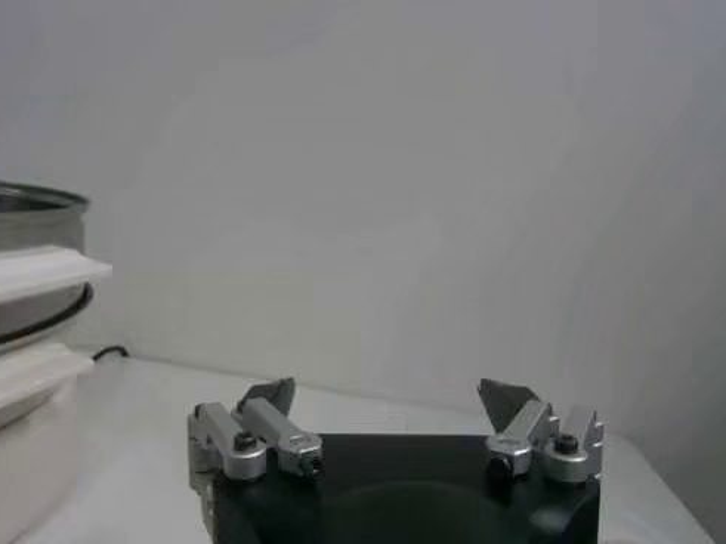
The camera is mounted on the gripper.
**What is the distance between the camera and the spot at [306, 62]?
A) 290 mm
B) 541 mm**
B

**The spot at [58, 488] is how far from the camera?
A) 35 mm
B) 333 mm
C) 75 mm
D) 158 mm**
B

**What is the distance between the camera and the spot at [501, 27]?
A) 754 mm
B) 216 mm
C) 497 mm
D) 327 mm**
C

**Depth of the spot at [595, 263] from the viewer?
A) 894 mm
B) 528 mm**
B

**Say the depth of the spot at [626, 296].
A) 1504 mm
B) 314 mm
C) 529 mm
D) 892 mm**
C

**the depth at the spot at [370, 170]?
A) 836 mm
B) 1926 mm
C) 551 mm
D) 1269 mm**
C

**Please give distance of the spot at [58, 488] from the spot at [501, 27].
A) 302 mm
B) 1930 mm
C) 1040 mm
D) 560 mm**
D

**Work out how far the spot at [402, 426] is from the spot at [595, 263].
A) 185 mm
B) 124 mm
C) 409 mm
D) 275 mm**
D

